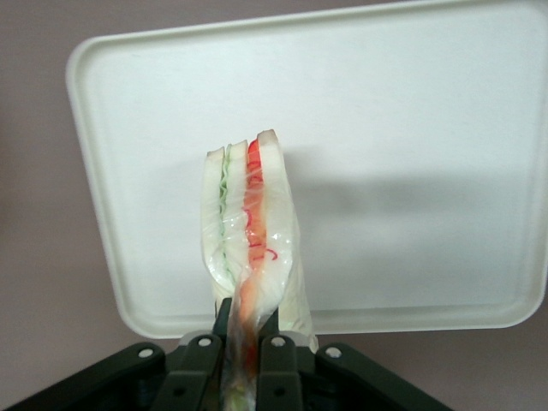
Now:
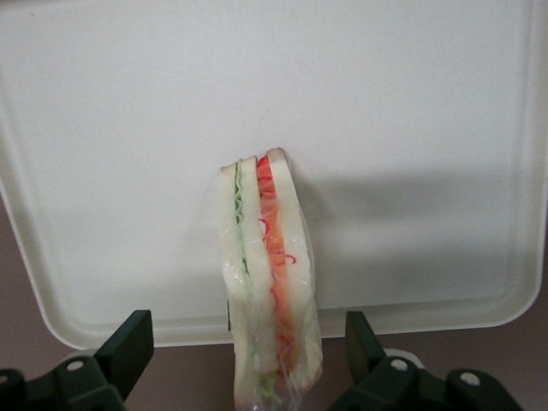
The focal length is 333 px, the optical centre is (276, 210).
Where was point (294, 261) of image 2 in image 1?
moved
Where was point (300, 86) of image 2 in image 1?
[357, 125]
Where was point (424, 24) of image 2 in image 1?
[462, 81]
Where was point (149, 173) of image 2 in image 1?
hidden
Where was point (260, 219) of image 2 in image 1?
moved
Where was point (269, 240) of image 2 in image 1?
moved
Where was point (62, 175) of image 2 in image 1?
[146, 187]
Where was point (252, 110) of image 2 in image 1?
[315, 142]
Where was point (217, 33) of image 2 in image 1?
[291, 79]
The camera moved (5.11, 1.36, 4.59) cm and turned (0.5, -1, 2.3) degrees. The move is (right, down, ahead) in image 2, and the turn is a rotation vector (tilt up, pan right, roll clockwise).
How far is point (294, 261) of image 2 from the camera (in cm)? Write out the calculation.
In image 1: it moved, so can't triangulate
Estimated depth ≈ 17.4 cm
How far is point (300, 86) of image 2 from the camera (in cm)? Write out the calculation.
In image 1: (357, 125)
Lens distortion: small
With the camera's turn undone = (357, 125) rotated by (-0.5, 1, -2.3) degrees = (360, 124)
Shift in x = 360 - 300 = 60 px
Pixels from centre = 360 - 276 = 84 px
Depth = (focal length × move right - pixels from centre × move ahead) / shift = (333 × 5.11 - 84 × 4.59) / 60 = (1701.63 - 385.56) / 60 = 1316.07 / 60 = 21.9 cm
